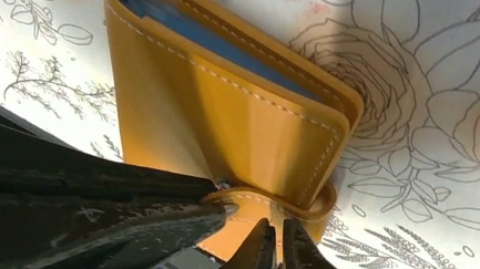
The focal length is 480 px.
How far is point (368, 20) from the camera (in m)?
0.105
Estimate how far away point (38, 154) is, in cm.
10.8
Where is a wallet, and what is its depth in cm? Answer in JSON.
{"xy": [240, 117], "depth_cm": 12.6}
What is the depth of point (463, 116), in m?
0.108
